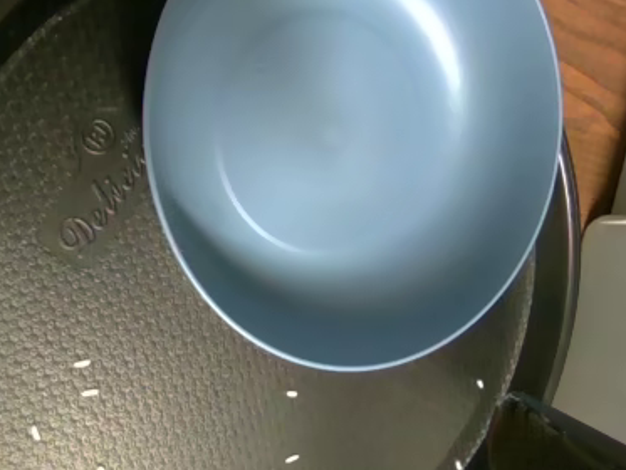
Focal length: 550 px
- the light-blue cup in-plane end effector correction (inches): right 2.3 / up 0.1
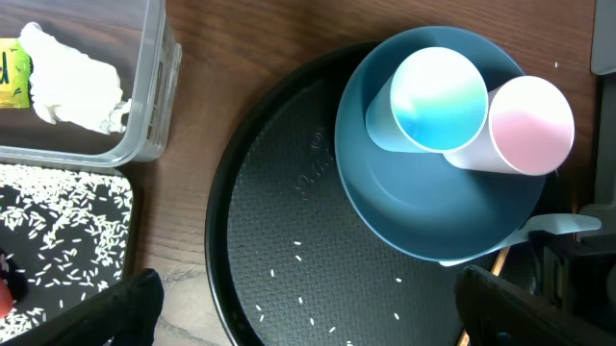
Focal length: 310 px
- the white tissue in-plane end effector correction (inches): left 7.0 / up 1.0
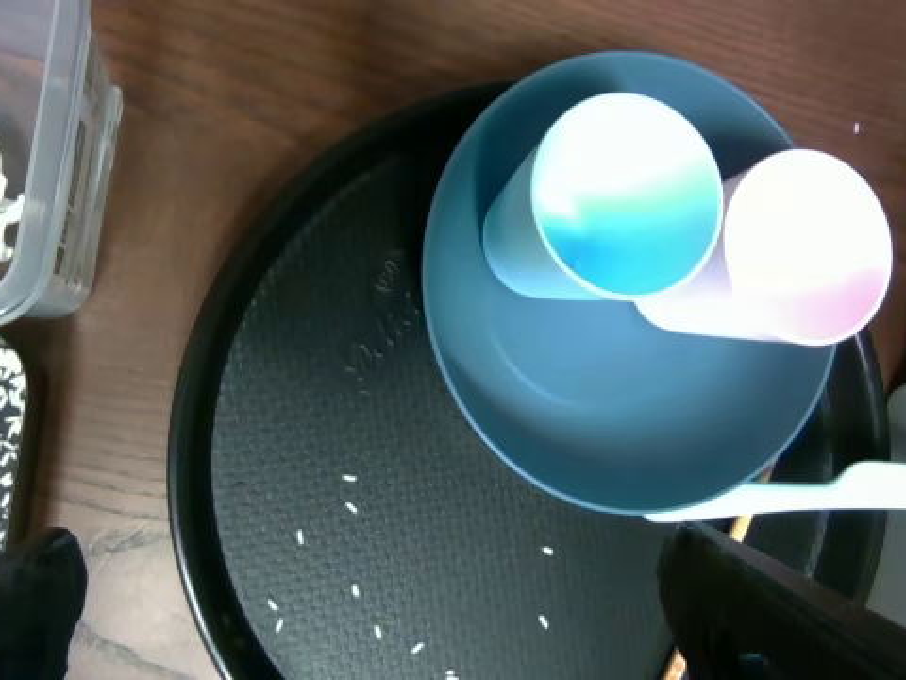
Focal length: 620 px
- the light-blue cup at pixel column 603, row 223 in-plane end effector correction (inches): right 3.9 / up 0.0
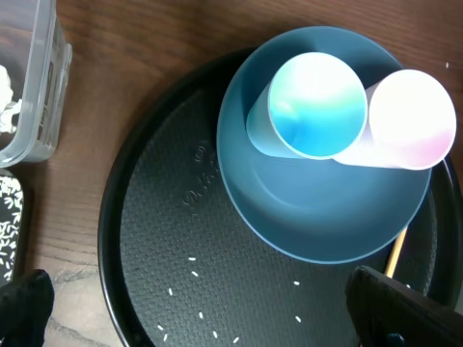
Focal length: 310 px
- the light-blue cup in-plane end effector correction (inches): right 3.6 / up 0.1
